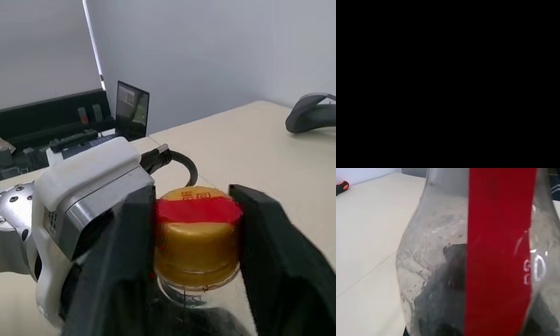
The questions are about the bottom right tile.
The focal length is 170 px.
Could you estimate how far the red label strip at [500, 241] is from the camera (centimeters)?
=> ~8.2 centimeters
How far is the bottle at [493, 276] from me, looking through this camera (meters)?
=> ~0.081 meters
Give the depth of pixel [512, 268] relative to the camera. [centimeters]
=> ~8.1 centimeters
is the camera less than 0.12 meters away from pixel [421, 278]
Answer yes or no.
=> No
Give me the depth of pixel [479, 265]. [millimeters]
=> ~83 millimeters
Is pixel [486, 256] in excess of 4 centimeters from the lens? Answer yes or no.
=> Yes
